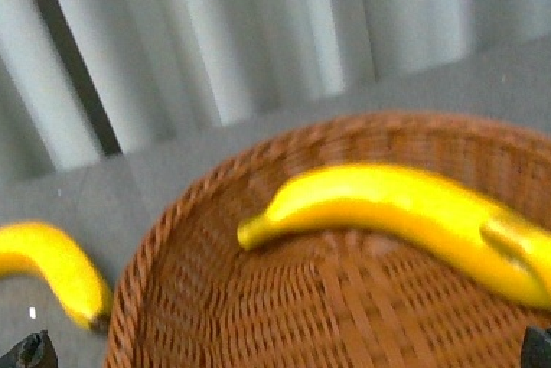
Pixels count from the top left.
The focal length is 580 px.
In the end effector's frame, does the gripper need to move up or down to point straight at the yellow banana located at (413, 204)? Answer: down
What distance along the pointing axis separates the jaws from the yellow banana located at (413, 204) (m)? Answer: 0.213 m
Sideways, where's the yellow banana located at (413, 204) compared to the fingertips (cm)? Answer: right: 10.0 cm
